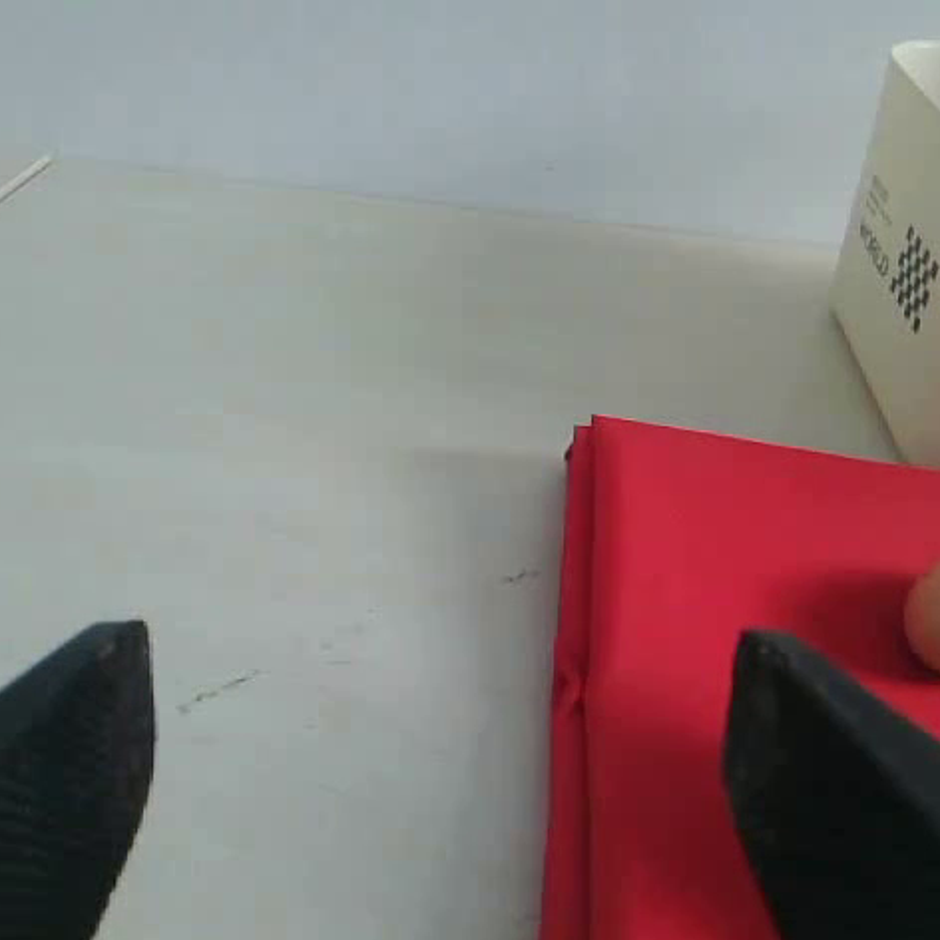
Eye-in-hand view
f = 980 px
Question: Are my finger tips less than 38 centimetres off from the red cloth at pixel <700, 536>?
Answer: yes

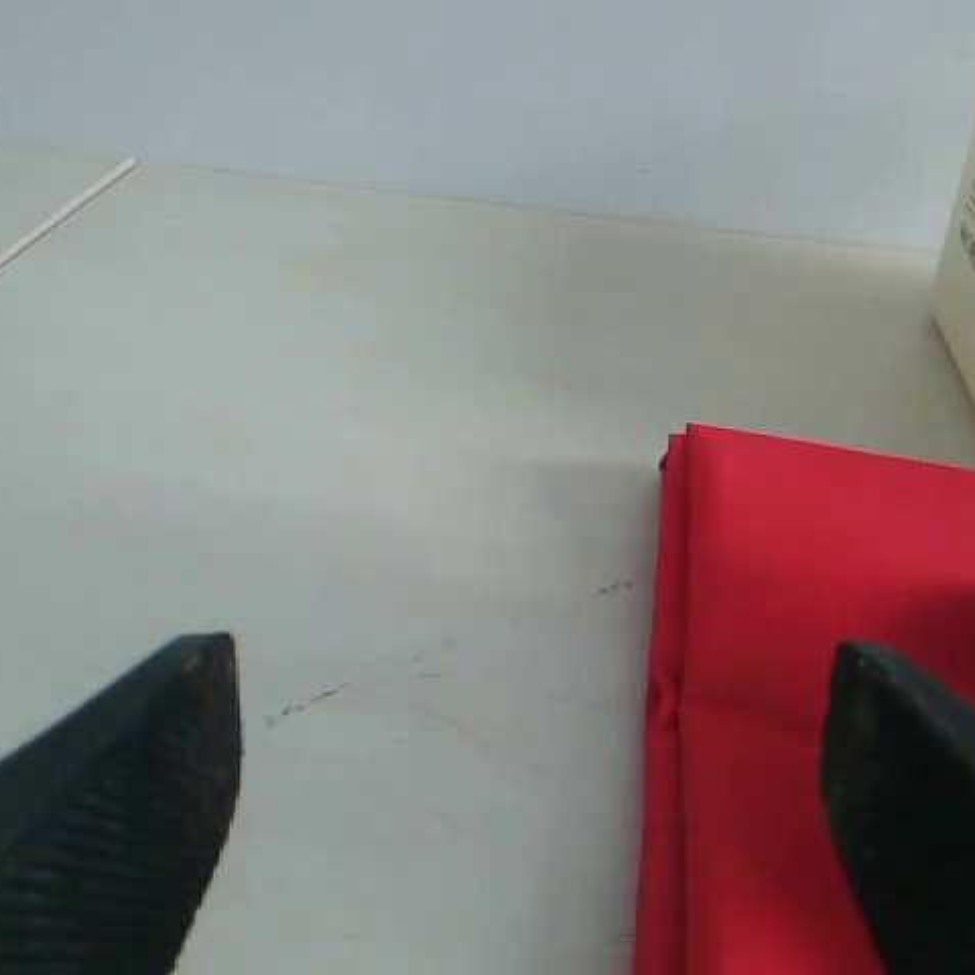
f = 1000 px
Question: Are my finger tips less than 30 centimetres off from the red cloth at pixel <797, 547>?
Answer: yes

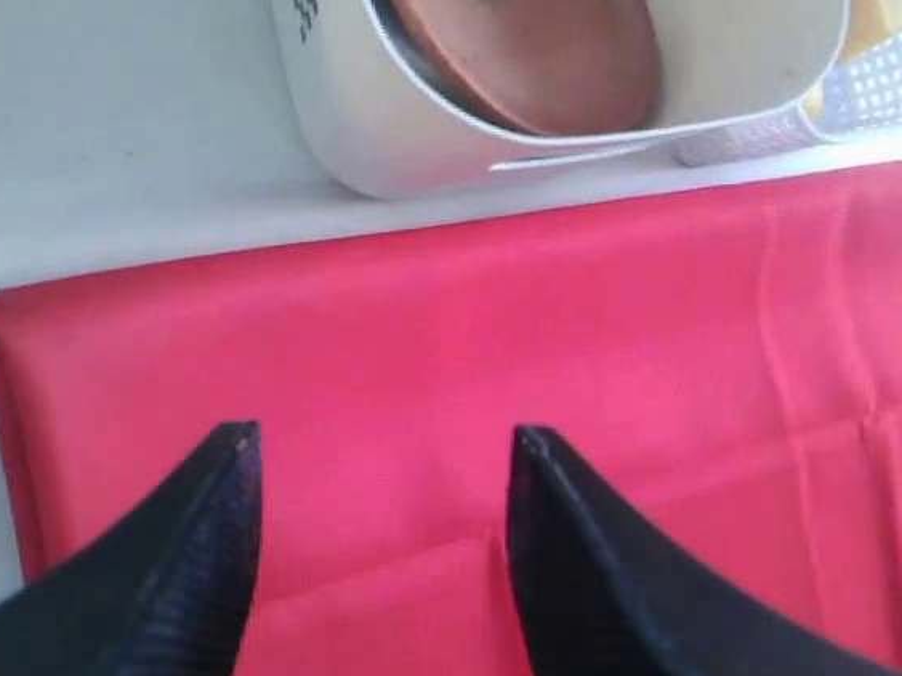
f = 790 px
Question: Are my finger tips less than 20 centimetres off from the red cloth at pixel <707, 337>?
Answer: no

